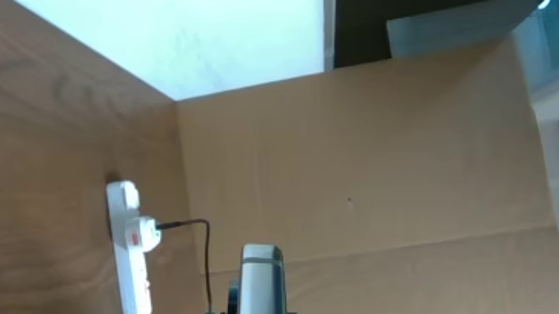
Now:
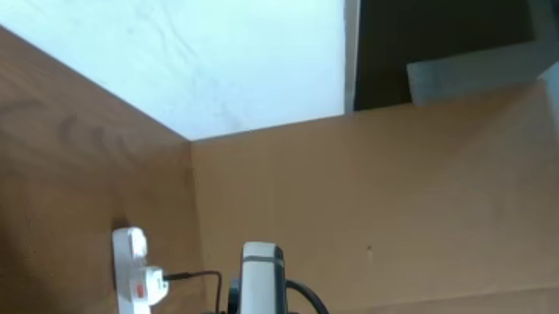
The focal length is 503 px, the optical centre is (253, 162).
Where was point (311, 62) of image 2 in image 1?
[292, 19]
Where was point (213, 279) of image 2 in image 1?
[201, 228]
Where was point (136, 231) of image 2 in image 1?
[128, 185]
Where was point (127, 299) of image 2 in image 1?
[122, 246]
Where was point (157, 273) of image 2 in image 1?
[150, 222]
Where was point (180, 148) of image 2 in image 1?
[166, 108]
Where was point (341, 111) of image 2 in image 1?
[321, 68]
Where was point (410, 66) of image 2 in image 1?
[389, 23]
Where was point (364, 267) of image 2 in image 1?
[344, 216]
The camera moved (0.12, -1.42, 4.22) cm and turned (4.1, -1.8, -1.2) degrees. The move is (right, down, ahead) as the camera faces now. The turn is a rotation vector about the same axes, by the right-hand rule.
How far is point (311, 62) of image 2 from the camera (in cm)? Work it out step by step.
In image 1: (292, 19)
Lens distortion: small
Without the rotation = (292, 19) rotated by (-4.1, 1.8, 1.2) degrees = (310, 58)
Disparity in y = 58 − 62 = -4 px, too small to triangulate
Estimated depth ≈ 75.3 cm
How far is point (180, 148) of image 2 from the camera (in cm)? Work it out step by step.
In image 1: (166, 108)
Lens distortion: small
Without the rotation = (166, 108) rotated by (-4.1, 1.8, 1.2) degrees = (183, 143)
Disparity in y = 143 − 148 = -5 px, too small to triangulate
Estimated depth ≈ 107.8 cm
